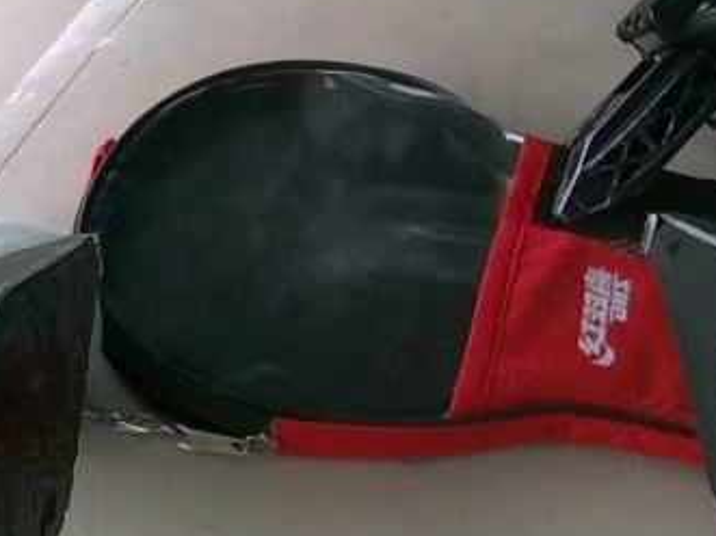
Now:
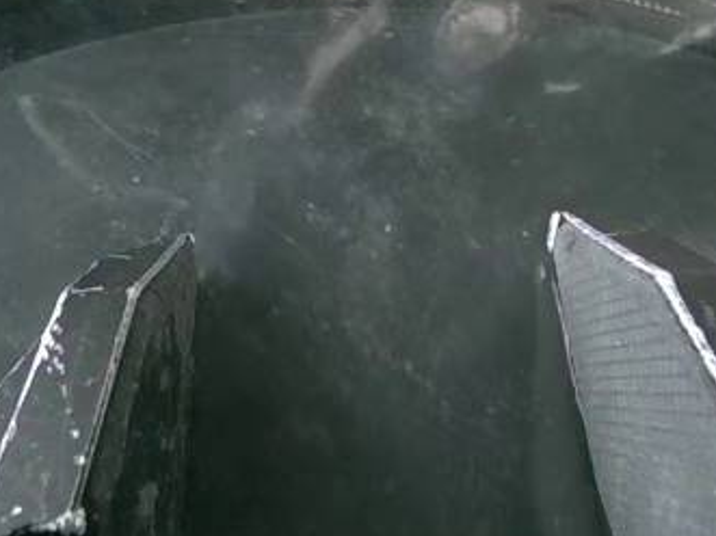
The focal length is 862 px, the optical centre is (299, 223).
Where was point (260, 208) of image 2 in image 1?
[327, 151]
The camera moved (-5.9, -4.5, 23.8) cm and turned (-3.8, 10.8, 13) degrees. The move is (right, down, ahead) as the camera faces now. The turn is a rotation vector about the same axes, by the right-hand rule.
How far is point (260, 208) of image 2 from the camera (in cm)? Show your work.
In image 1: (327, 151)
Lens distortion: small
Corrected for the turn = (327, 151) rotated by (3.8, -10.8, -13) degrees = (140, 106)
Disparity in x = 140 − 260 = -120 px
Pixels from centre = 140 − 299 = -159 px
Depth = (focal length × move right − pixels from centre × move ahead) / disparity = (862 × (-5.9) − (-159) × 23.8) / (-120) = (-5085.8 − (-3784.2)) / (-120) = -1301.6 / (-120) = 10.8 cm
